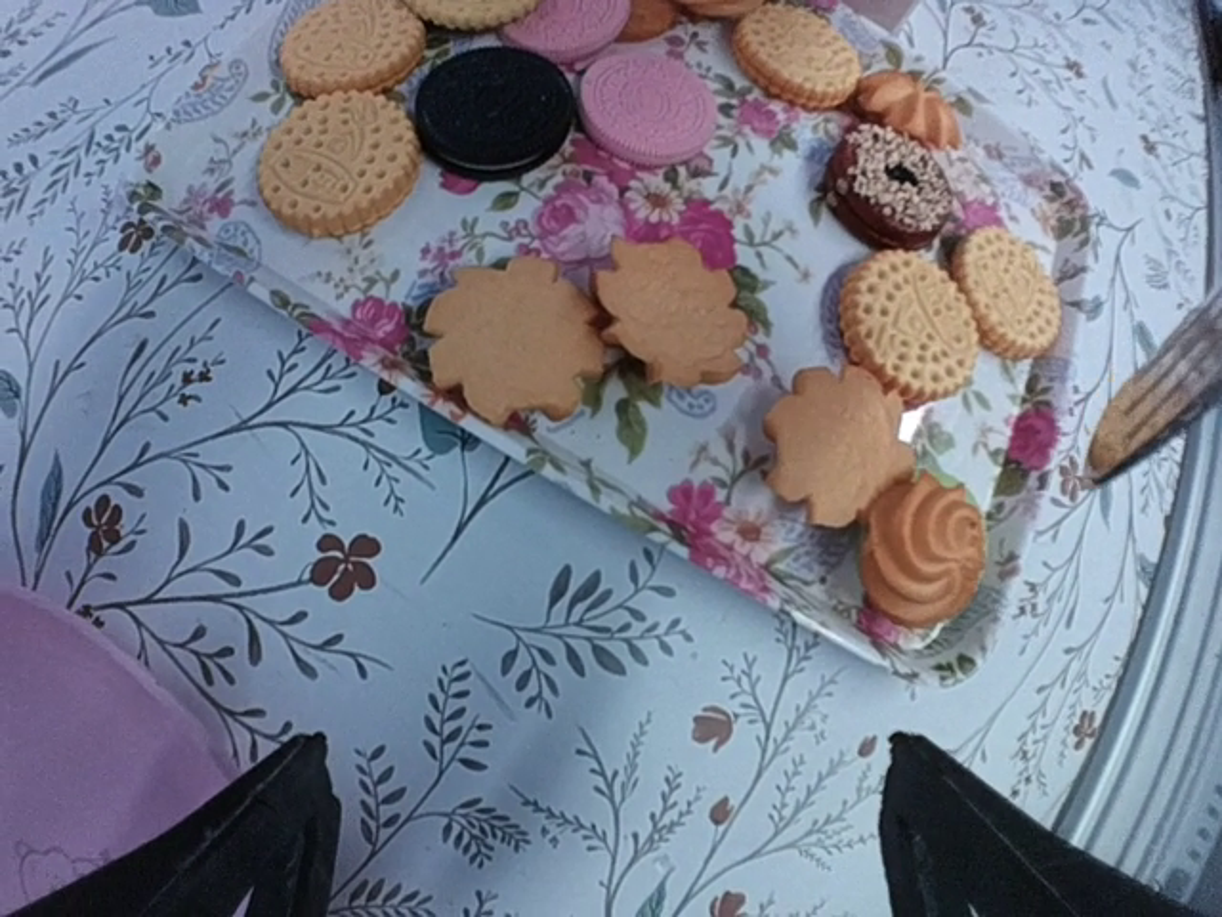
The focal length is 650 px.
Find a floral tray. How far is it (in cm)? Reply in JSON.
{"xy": [669, 459], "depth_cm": 16.9}
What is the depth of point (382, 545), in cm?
15.7
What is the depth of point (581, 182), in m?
0.179
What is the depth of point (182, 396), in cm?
15.4
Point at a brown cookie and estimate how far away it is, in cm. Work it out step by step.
Pixel: (520, 344)
Endpoints: (431, 357), (593, 330)
Apparent span = √((593 − 431)² + (357 − 330)²) = 164 px
True span ≈ 4.0 cm
Distance from the camera = focal length × true span ÷ apparent span = 650 × 4.0 ÷ 164 = 15.9 cm
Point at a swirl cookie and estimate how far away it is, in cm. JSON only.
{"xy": [923, 553], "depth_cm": 14.8}
